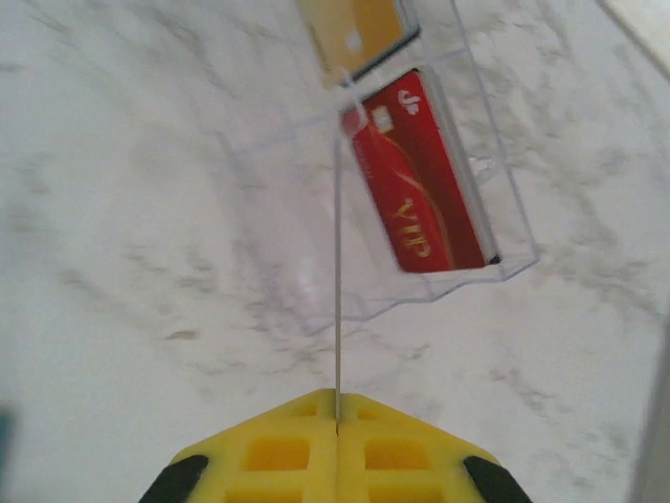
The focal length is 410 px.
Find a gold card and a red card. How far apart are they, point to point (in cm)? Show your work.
Gold card: at (354, 34), depth ≈ 18.1 cm
Red card: at (401, 154), depth ≈ 18.3 cm
Offset in the image plane ≈ 5.7 cm
Depth offset = 18.3 - 18.1 = 0.2 cm
Distance = √(offset in the image plane² + depth offset²) = √(5.7² + 0.2²) = 5.7 cm
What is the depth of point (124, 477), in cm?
20.3
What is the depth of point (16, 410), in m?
0.18
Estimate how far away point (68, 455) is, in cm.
19.3
